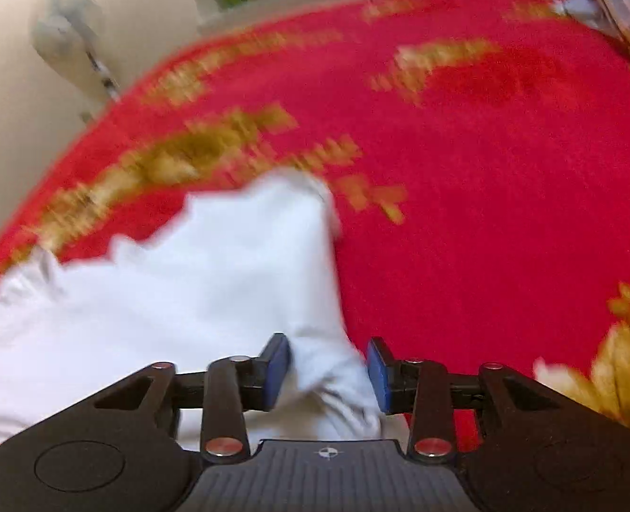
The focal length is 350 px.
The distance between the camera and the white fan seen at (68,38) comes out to 1.22 m.
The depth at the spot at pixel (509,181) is 0.27 m.
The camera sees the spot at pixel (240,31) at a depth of 1.11 m.
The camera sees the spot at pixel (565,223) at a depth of 0.22 m.
